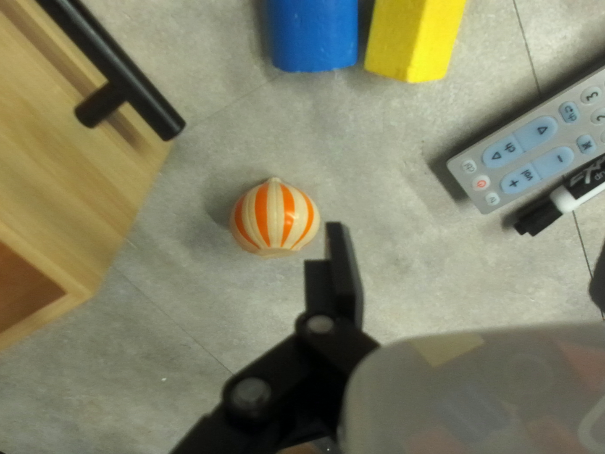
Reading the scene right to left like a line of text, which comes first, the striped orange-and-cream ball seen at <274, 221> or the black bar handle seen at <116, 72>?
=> The striped orange-and-cream ball
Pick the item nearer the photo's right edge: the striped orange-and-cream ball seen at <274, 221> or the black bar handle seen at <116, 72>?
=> The striped orange-and-cream ball
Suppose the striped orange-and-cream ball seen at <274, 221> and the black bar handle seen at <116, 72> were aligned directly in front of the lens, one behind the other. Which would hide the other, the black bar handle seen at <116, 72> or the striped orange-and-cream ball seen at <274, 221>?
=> The black bar handle
